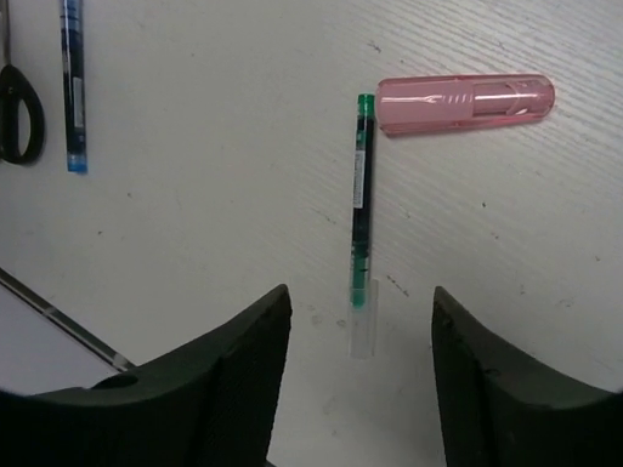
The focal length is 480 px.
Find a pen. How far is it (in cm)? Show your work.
Position in the image: (362, 285)
Edges: (363, 95), (363, 357)
Size in pixels = 357 - 95 = 262 px
Physical size ≈ 14.4 cm
Distance from the camera = focal length · physical size / size in pixels = 480 · 14.4 / 262 = 26.4 cm
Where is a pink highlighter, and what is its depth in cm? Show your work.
Position in the image: (459, 102)
Edges: (375, 107), (554, 98)
Size in pixels = √((554 - 375)² + (107 - 98)²) = 179 px
Physical size ≈ 8.5 cm
Distance from the camera = focal length · physical size / size in pixels = 480 · 8.5 / 179 = 22.8 cm
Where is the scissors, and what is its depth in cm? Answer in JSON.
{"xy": [11, 90], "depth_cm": 30.4}
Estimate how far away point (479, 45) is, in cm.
23.3
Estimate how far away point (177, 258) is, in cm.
29.4
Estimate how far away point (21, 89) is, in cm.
30.2
